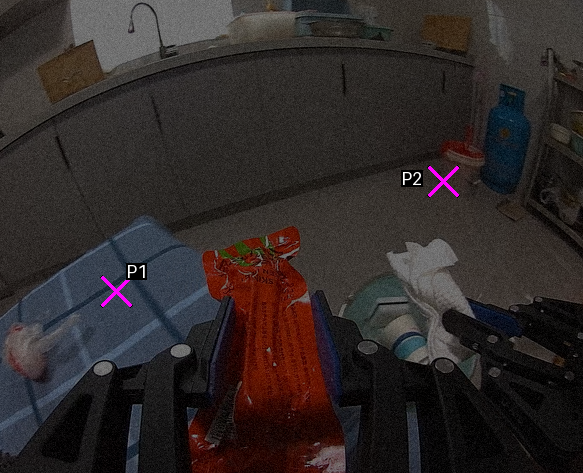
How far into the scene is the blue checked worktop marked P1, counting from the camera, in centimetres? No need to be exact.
27 cm
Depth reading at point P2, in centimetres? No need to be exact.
130 cm
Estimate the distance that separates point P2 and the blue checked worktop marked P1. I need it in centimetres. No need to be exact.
154 cm
